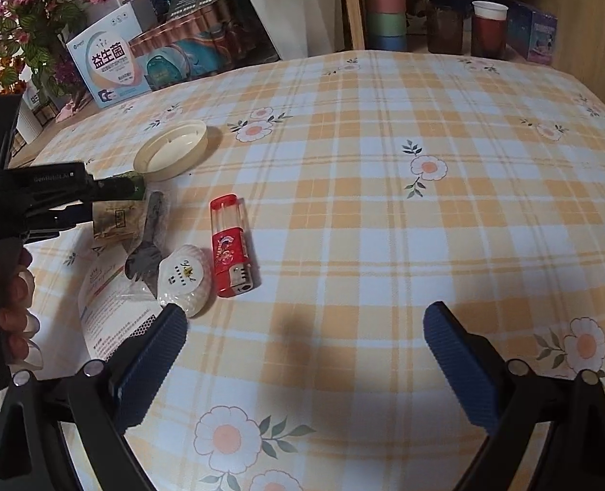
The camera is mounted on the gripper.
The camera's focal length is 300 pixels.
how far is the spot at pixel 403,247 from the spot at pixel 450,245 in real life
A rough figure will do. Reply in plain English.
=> My estimate is 31 mm.
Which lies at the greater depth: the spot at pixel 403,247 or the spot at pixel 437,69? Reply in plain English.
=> The spot at pixel 437,69.
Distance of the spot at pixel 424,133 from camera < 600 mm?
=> Yes
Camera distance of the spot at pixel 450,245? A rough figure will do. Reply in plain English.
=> 170 mm from the camera.
